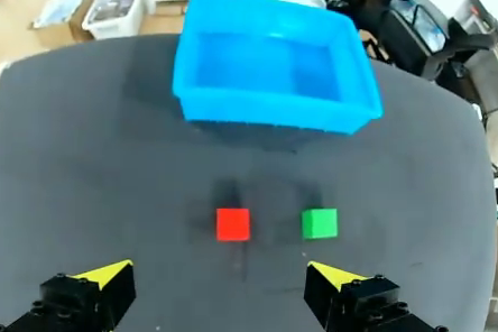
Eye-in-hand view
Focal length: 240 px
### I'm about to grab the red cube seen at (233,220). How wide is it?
3.1cm

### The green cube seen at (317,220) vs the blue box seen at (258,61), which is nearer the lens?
the green cube

